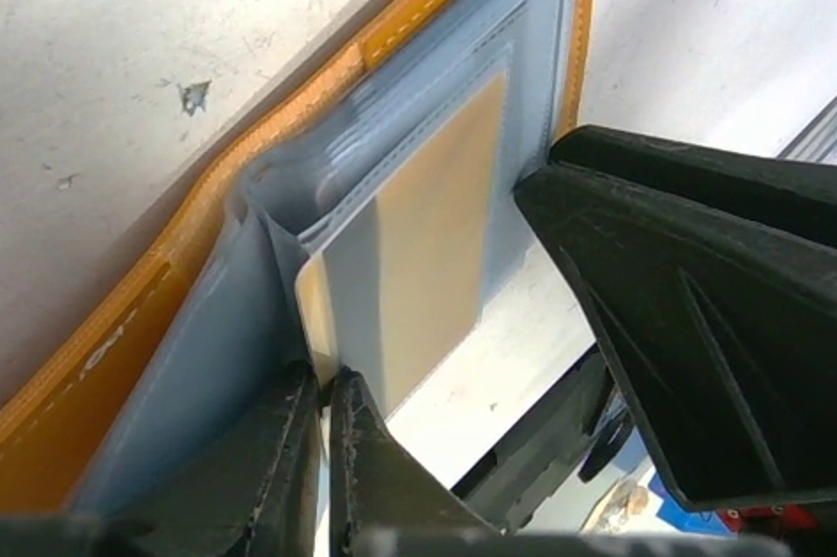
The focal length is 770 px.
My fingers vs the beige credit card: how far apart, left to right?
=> Right 1.3 cm
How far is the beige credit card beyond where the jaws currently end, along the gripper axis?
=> 1.7 cm
